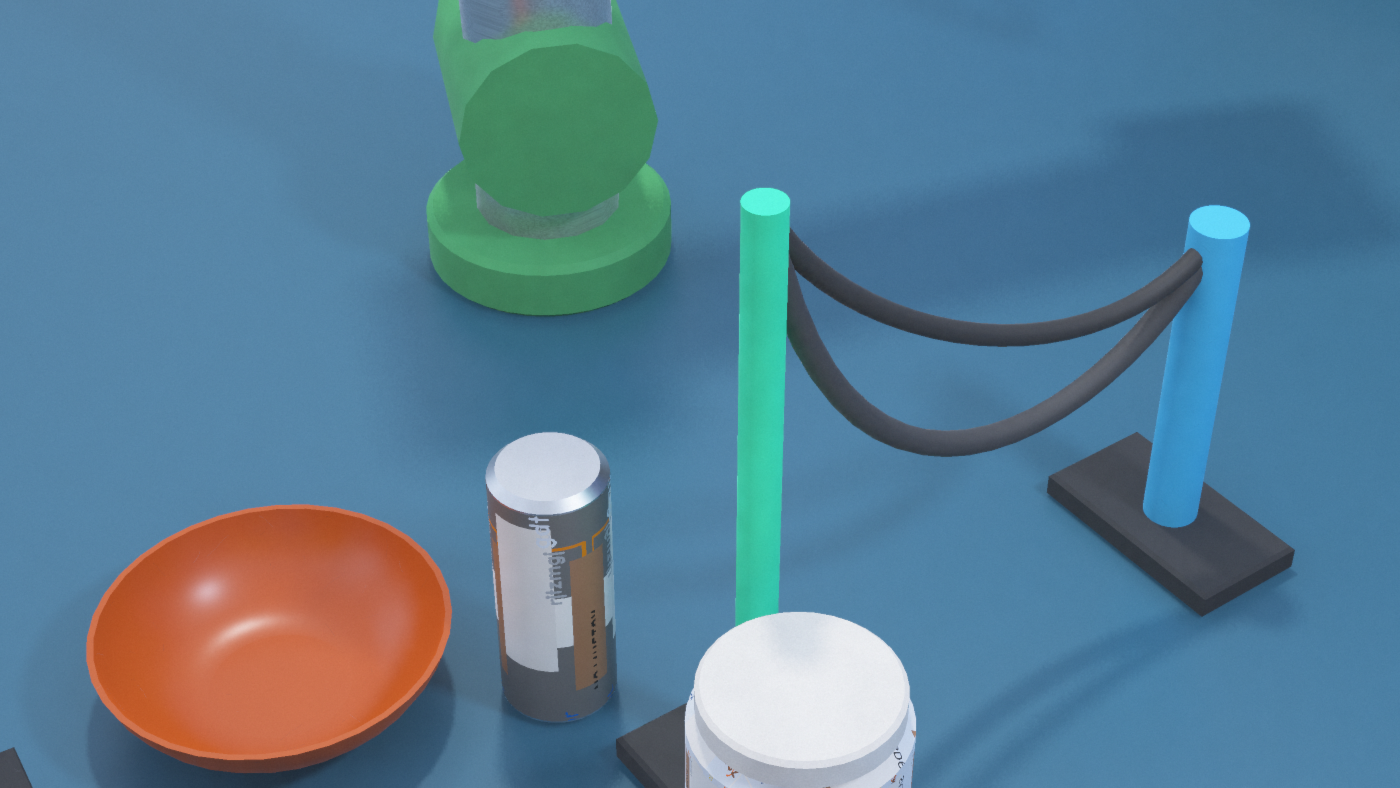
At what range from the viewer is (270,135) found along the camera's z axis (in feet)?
4.651

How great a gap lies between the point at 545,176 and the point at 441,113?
0.239 metres

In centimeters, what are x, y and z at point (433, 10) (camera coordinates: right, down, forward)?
(-18.1, -26.1, 154.1)

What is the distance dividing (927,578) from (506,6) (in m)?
0.367

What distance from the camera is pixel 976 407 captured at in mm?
1207

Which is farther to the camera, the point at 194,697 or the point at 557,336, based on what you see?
the point at 557,336

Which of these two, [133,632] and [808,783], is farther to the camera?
[133,632]

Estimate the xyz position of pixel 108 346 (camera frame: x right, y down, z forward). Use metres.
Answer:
(-0.326, -0.026, 1.249)

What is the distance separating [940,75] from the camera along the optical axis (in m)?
1.473

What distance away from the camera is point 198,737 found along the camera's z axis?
1015 mm

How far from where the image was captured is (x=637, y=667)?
3.469 ft

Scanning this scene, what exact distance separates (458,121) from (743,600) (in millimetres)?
372

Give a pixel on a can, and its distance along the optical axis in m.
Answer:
(553, 575), 0.967 m

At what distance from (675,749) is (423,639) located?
13.1 cm

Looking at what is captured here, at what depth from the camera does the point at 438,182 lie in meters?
1.316

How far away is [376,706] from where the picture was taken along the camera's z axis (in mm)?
1027

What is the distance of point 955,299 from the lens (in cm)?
128.2
